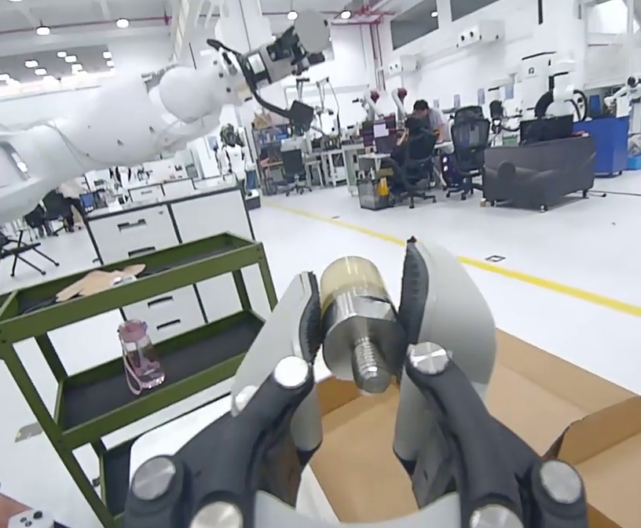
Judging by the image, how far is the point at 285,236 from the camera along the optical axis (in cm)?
425.5

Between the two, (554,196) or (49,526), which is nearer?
(49,526)

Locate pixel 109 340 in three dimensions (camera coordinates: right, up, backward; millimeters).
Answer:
(-1335, -482, -2536)

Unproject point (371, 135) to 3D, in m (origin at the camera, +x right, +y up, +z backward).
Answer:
(0.666, 1.754, -5.103)

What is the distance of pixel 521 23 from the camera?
506.8 cm

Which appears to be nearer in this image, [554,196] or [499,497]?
[499,497]

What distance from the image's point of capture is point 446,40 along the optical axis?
234.28 inches

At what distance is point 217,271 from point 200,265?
0.154ft

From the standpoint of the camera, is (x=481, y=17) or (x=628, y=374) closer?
(x=628, y=374)

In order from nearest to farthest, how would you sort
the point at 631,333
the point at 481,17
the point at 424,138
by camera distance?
the point at 631,333
the point at 424,138
the point at 481,17

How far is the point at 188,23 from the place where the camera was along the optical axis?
18.052 ft

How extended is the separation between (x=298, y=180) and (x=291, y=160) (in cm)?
38.3

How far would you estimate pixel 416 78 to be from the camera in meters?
6.47

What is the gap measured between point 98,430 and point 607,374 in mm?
1692

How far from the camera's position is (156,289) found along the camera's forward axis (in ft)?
3.28

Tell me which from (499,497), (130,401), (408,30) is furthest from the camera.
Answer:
(408,30)

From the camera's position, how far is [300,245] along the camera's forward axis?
3.85 m

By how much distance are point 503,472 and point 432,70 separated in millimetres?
7307

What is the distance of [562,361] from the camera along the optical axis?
1.888ft

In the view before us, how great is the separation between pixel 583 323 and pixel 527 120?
8.070ft

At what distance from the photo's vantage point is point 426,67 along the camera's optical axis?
20.801ft

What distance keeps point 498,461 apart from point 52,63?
834.1 centimetres

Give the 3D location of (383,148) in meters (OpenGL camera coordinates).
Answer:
(0.766, 1.461, -4.722)
